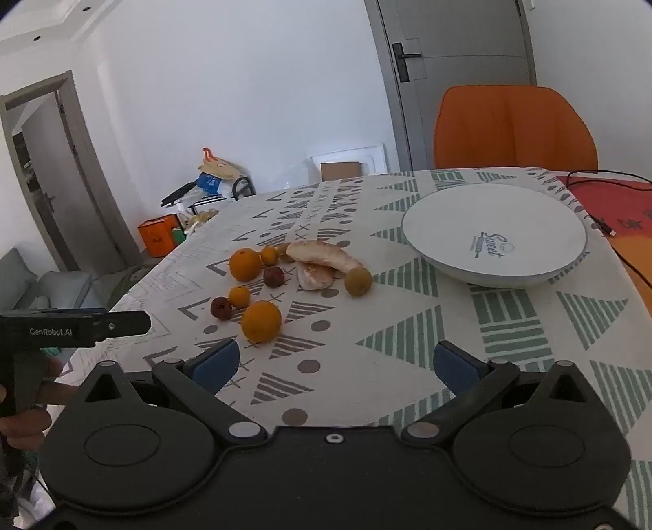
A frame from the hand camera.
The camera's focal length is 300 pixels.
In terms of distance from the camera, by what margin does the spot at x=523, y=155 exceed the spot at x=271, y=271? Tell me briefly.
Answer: Close to 12.9 in.
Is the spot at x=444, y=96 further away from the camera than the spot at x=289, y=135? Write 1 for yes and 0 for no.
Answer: 0
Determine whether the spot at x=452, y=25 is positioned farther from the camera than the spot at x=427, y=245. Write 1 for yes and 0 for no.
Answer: 1
